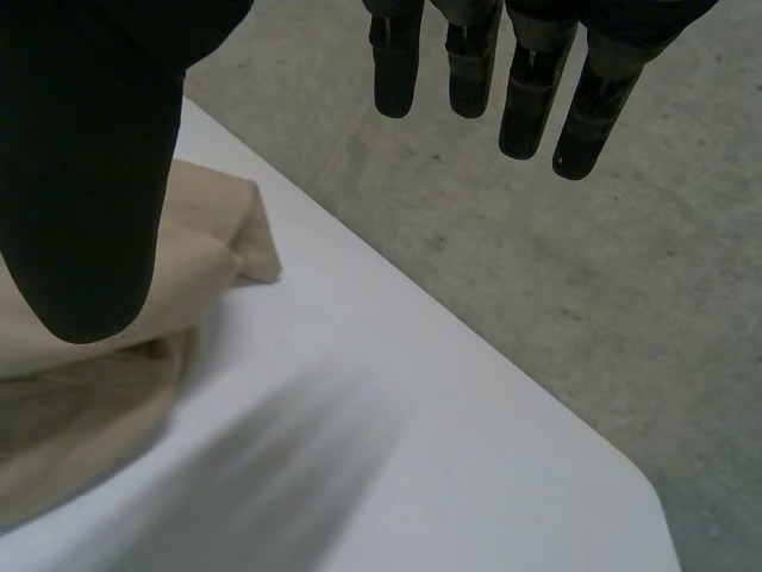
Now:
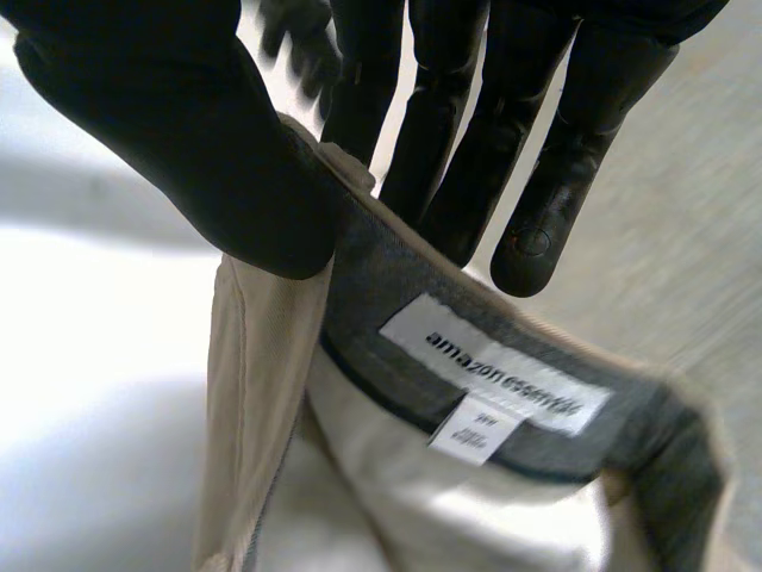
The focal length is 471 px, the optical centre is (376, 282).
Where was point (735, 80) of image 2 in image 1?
out of view
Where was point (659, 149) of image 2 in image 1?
out of view
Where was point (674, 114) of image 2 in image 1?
out of view
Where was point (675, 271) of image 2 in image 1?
[320, 69]
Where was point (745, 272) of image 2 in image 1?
[364, 60]
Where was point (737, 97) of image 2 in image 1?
out of view
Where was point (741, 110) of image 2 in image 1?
out of view
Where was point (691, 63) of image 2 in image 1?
out of view
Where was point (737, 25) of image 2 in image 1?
out of view
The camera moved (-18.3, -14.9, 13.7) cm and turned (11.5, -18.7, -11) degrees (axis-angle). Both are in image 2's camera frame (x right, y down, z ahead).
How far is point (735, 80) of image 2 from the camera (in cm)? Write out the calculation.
Same point in image 1: out of view, so can't triangulate
Estimated depth ≈ 57.0 cm
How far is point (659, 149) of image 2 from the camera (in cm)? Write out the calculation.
Same point in image 1: out of view, so can't triangulate
Estimated depth ≈ 61.8 cm
